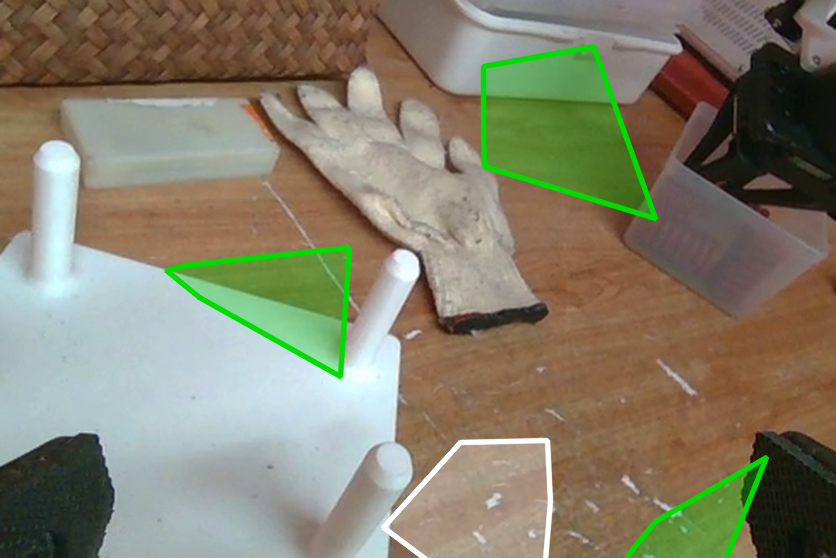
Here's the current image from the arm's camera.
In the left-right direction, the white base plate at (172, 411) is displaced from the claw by 9 cm to the left.
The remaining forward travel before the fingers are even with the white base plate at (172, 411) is 11 cm.
